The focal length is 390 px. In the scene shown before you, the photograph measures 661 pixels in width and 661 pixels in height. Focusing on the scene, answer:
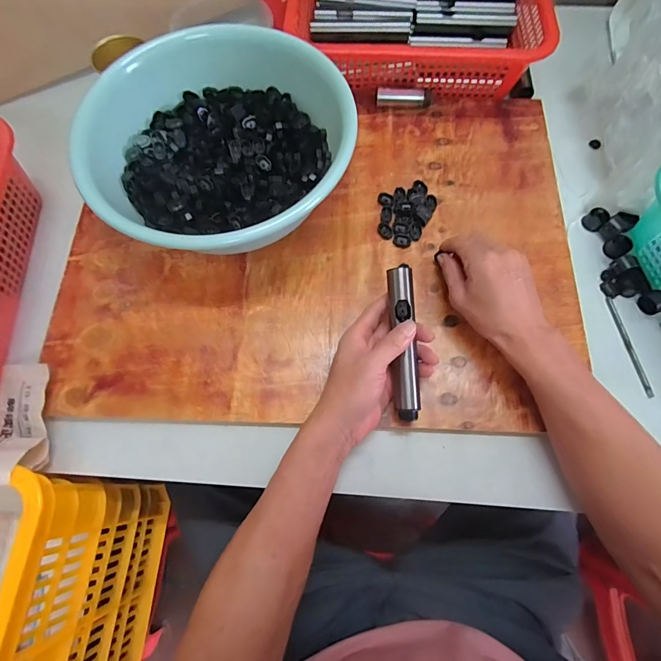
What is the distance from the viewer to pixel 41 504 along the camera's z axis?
33.5 cm

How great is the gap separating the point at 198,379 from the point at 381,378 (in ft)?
0.638

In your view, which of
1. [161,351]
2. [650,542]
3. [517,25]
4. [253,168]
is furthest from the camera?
[517,25]

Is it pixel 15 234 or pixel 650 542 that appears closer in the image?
pixel 650 542

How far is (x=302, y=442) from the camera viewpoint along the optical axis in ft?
1.127

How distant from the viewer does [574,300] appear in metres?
0.436

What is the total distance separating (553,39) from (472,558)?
0.646 meters

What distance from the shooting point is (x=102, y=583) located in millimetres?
443

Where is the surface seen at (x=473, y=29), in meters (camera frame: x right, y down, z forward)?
(0.197, -0.414, 0.532)

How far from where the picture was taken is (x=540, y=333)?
1.212 feet

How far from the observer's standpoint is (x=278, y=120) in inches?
18.41

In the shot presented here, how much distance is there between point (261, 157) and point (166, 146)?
0.113 m

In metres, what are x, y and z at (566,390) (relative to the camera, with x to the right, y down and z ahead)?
(0.214, 0.054, 0.350)

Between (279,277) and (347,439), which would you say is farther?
(279,277)

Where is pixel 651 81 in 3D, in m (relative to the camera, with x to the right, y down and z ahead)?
(0.360, -0.280, 0.433)

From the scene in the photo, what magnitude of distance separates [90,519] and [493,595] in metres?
0.460

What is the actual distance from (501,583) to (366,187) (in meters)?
0.507

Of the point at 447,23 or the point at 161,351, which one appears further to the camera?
the point at 447,23

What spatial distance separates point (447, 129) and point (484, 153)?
2.35 inches

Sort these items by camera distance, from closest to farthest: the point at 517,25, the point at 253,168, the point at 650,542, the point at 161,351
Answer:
1. the point at 650,542
2. the point at 161,351
3. the point at 253,168
4. the point at 517,25

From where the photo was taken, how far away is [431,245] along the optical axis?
0.462 metres

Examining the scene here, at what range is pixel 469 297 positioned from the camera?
38.3 centimetres

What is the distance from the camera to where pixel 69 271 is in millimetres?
448
